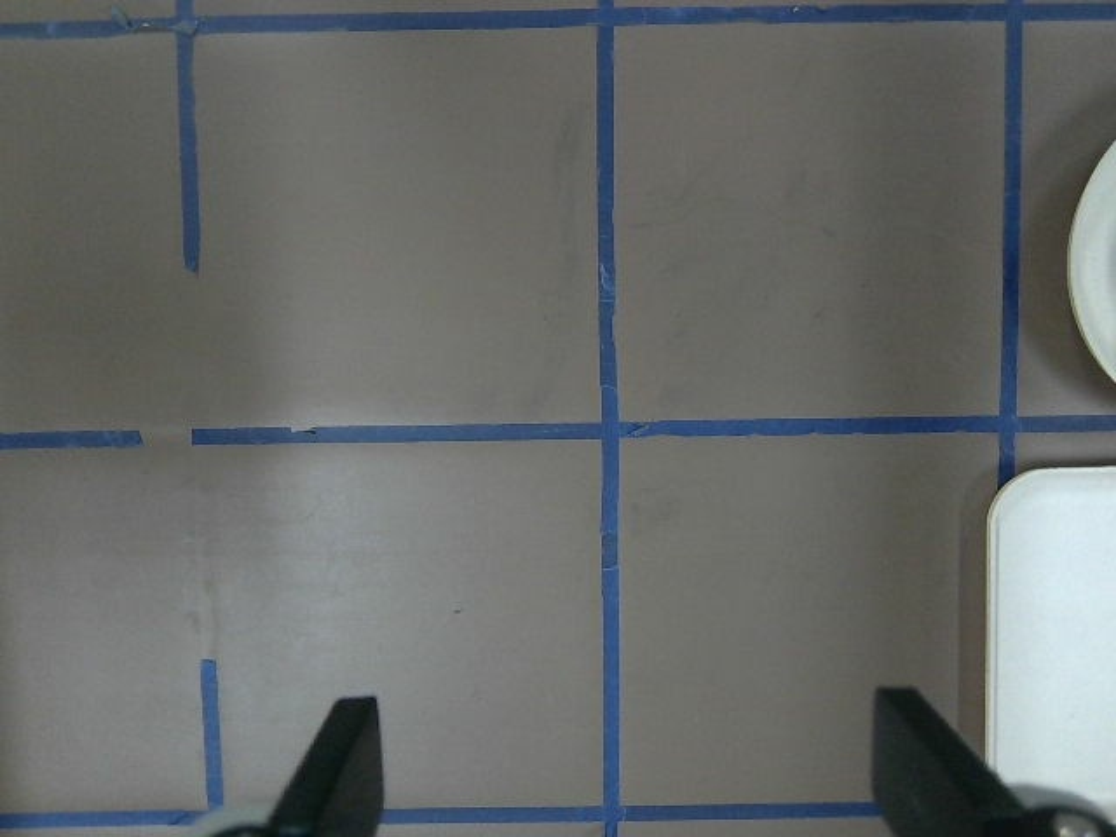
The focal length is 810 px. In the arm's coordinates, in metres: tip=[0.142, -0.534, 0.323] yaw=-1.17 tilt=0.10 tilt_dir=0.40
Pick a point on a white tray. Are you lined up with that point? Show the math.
White tray: pixel (1054, 644)
Going straight down, the gripper lands at: (584, 507)
Gap right in the image ≈ 0.282 m
Gap up in the image ≈ -0.090 m
Image right, in the arm's axes = (cos(yaw), sin(yaw)) = (cos(-1.17), sin(-1.17)) = (0.390, -0.921)
Image up, in the arm's axes = (-sin(yaw), cos(yaw)) = (0.921, 0.390)
Move = gap right * image right + gap up * image up = 0.282 * (0.390, -0.921) + (-0.090) * (0.921, 0.390) = (0.027, -0.295) m
New position = tip + move = (0.142, -0.534) + (0.027, -0.295) = (0.169, -0.829) m
Length of the move = sqrt(0.027^2 + (-0.295)^2) = 0.296 m
Lined up (within 0.02 m)? 0.296 >= 0.02, so no
